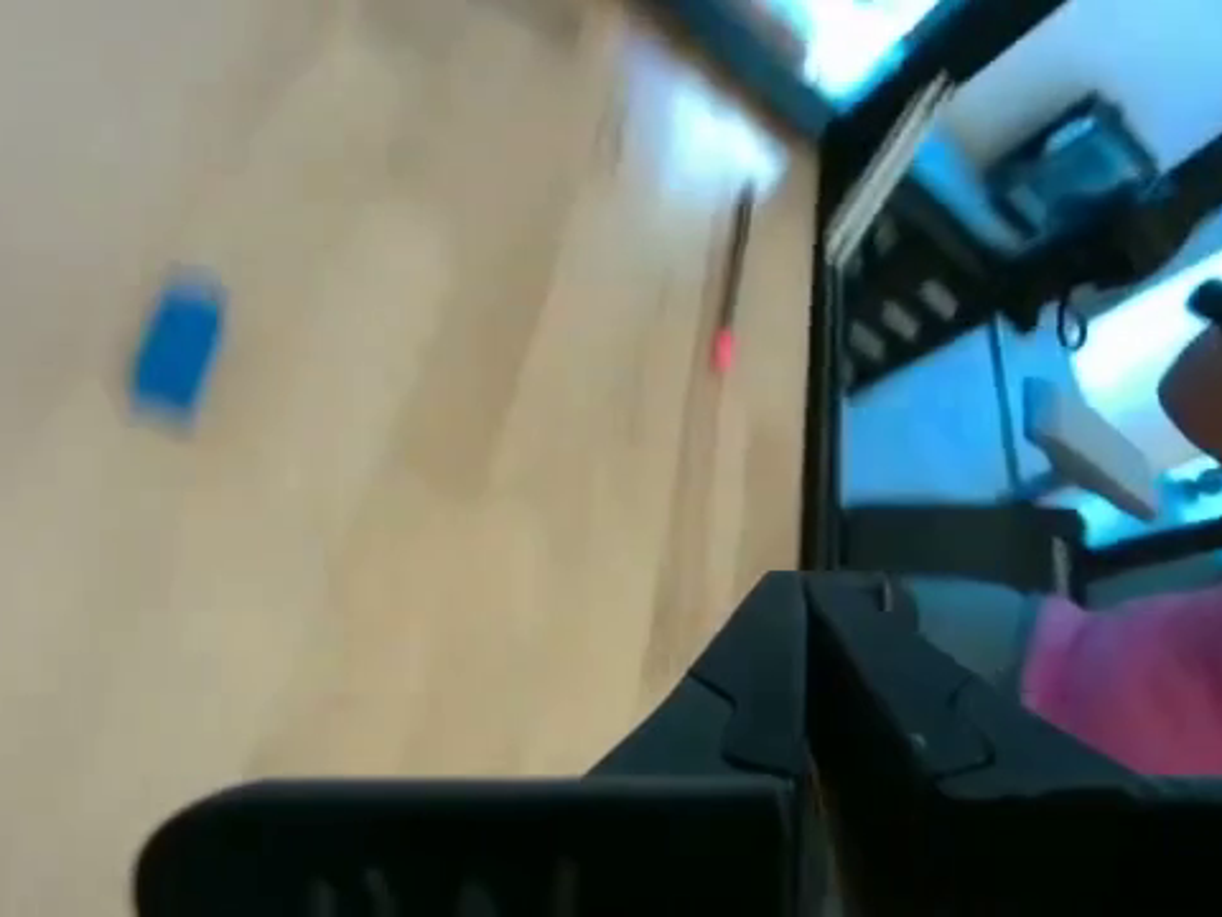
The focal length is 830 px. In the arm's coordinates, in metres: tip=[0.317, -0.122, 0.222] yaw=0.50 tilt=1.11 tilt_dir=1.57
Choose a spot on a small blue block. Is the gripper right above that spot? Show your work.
Small blue block: at (187, 322)
Going straight down, the gripper lands at: (231, 819)
Error right in the picture ≈ -0.064 m
Error up in the picture ≈ 0.165 m
Picture right, in the arm's axes = (cos(yaw), sin(yaw)) = (cos(0.50), sin(0.50)) = (0.878, 0.479)
Picture up, in the arm's axes = (-sin(yaw), cos(yaw)) = (-0.479, 0.878)
Move = error right × picture right + error up × picture up = -0.064 × (0.878, 0.479) + 0.165 × (-0.479, 0.878) = (-0.135, 0.114) m
Goal = tip + move = (0.317, -0.122) + (-0.135, 0.114) = (0.182, -0.008) m
Length of the move = √((-0.135)² + 0.114²) = 0.177 m
Lined up (within 0.02 m)? 0.177 ≥ 0.02, so no
